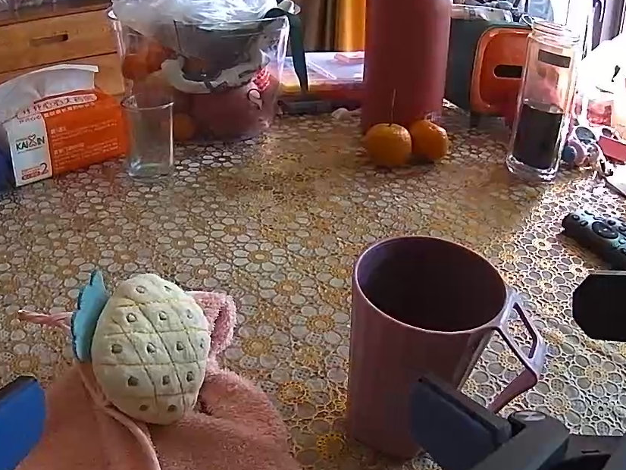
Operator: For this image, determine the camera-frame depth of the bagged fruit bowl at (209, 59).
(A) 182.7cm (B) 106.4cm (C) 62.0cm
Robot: C
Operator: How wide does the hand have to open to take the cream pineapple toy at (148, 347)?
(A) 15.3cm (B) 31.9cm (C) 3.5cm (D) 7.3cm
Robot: D
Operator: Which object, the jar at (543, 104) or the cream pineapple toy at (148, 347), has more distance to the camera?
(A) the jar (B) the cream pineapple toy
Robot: A
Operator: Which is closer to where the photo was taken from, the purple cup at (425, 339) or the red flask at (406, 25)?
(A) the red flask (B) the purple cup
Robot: B
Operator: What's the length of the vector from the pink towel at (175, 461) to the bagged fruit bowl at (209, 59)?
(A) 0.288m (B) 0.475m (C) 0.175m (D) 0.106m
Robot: B
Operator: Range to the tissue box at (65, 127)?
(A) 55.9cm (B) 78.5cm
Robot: A
